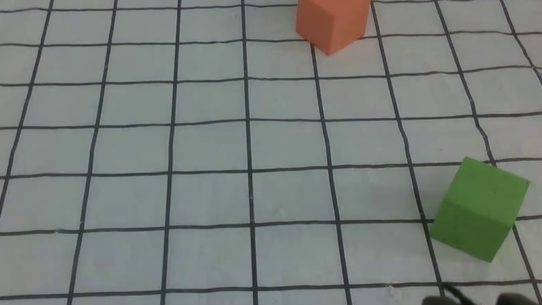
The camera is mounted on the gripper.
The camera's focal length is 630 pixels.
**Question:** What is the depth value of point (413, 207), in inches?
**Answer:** Approx. 14 in

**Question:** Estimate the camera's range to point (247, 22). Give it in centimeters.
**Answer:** Approx. 46 cm

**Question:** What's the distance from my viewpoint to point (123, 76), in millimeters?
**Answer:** Approx. 419 mm

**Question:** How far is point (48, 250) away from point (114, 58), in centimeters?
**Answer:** Approx. 16 cm

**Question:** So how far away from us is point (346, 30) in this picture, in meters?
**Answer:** Approx. 0.43 m

